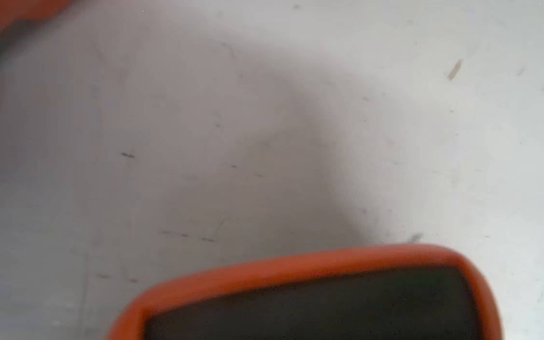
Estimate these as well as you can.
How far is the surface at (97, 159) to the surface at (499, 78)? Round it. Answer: roughly 14cm
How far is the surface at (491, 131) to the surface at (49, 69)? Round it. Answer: roughly 14cm
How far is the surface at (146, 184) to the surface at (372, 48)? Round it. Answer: roughly 8cm
